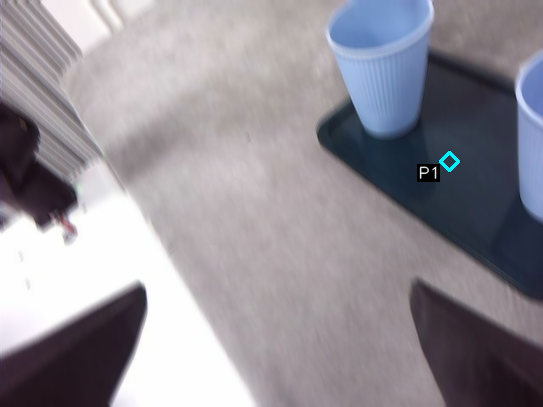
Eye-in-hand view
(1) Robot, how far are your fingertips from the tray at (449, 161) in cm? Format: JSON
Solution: {"estimate_cm": 27.2}
